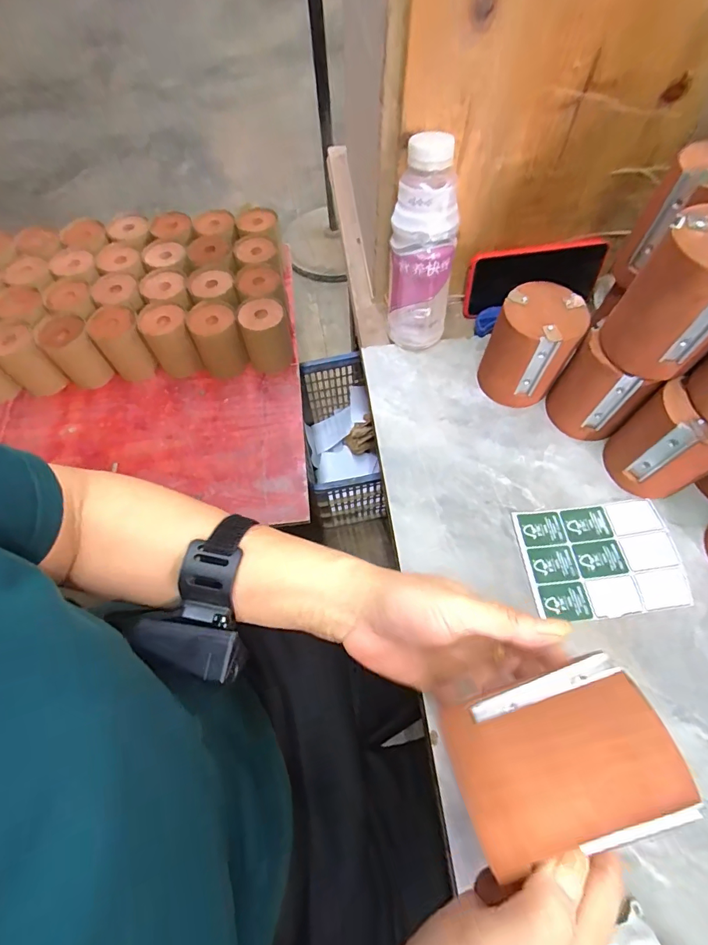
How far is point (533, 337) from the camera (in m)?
0.41
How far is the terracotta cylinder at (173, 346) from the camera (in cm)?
80.5
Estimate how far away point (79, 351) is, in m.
0.75
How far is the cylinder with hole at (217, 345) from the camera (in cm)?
81.0
